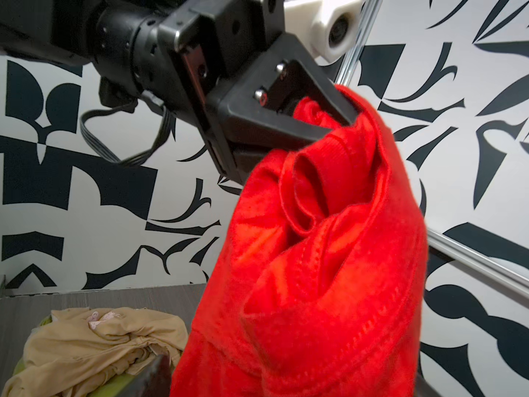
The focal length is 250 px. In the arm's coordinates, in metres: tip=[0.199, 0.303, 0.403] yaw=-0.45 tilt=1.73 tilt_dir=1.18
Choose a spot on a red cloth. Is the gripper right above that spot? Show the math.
Red cloth: at (304, 269)
Spot straight below the gripper: (276, 365)
Gap right in the picture ≈ -0.004 m
Gap up in the picture ≈ 0.000 m
Picture right, in the arm's axes = (cos(yaw), sin(yaw)) = (cos(-0.45), sin(-0.45)) = (0.900, -0.435)
Picture up, in the arm's axes = (-sin(yaw), cos(yaw)) = (0.435, 0.900)
Move = gap right · picture right + gap up · picture up = -0.004 · (0.900, -0.435) + 0.000 · (0.435, 0.900) = (-0.004, 0.002) m
New position = tip + move = (0.199, 0.303) + (-0.004, 0.002) = (0.195, 0.305) m
Length of the move = √((-0.004)² + 0.002²) = 0.004 m
Lined up (within 0.02 m)? 0.004 < 0.02, so yes
